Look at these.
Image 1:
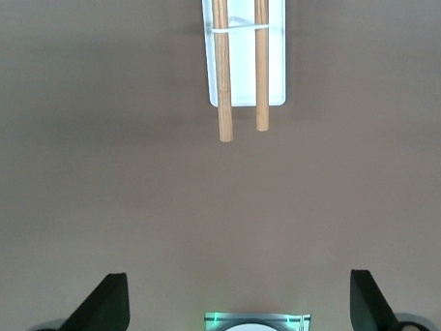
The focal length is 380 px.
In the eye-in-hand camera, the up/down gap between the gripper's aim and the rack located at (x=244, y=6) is 0.197 meters up.
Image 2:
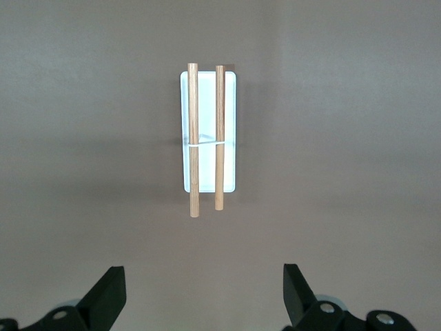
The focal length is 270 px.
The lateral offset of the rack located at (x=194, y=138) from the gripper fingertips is 0.033 meters left.
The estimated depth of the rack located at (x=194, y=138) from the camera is 0.404 meters.
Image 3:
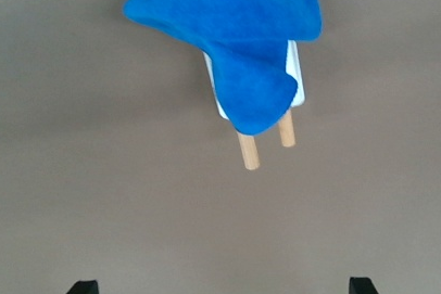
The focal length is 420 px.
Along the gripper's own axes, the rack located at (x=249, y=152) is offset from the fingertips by 0.006 meters right, 0.016 meters up and 0.247 meters forward.
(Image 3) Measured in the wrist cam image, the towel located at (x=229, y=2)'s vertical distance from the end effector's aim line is 0.144 meters up.
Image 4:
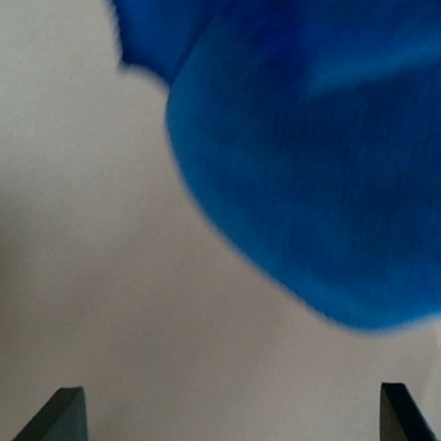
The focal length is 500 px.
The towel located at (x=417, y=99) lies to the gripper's right.
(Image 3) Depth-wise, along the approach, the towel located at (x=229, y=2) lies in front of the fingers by 0.175 meters.
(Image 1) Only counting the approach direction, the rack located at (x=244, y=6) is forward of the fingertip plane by 0.324 meters.
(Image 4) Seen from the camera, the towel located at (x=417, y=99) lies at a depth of 0.134 meters.
